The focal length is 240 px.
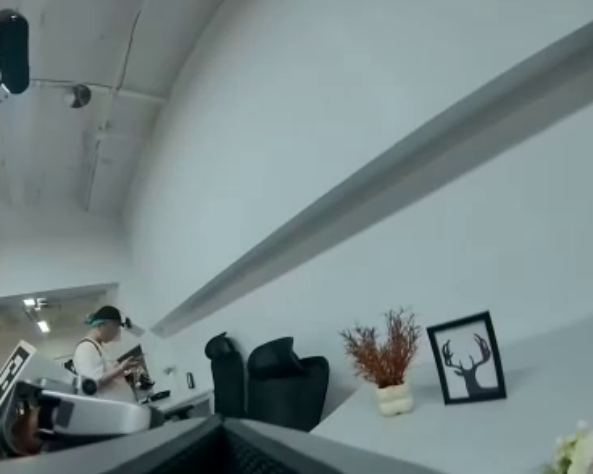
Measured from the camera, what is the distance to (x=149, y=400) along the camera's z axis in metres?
1.547

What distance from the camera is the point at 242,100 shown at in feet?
4.115

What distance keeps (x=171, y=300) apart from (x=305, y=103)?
164.3 centimetres

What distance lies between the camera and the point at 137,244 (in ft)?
7.297

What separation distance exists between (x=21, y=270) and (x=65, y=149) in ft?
4.240

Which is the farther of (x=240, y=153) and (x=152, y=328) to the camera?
(x=152, y=328)

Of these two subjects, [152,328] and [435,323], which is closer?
[435,323]

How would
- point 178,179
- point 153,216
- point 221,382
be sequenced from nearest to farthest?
point 221,382 → point 178,179 → point 153,216

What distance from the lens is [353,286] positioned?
3.406 ft

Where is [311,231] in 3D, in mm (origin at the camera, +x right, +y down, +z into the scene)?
(71, -27, 1179)

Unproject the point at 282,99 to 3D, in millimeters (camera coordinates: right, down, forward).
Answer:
(-37, -621, 1095)

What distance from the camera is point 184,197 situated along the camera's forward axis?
1608 mm

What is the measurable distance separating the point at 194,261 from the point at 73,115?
5.523 feet

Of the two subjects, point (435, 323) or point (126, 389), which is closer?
point (435, 323)

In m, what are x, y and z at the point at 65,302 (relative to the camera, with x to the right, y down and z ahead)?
(-4.051, 0.948, 2.976)

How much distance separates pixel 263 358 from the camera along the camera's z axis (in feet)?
3.425

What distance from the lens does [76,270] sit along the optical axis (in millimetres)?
1907

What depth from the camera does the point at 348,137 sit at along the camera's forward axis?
912 mm

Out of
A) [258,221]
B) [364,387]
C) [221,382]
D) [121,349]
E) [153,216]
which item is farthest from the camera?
[121,349]

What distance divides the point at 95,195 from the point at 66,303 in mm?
2547

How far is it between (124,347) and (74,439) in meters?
3.514

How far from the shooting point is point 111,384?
1040 mm

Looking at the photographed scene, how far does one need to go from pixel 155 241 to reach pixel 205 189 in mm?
881
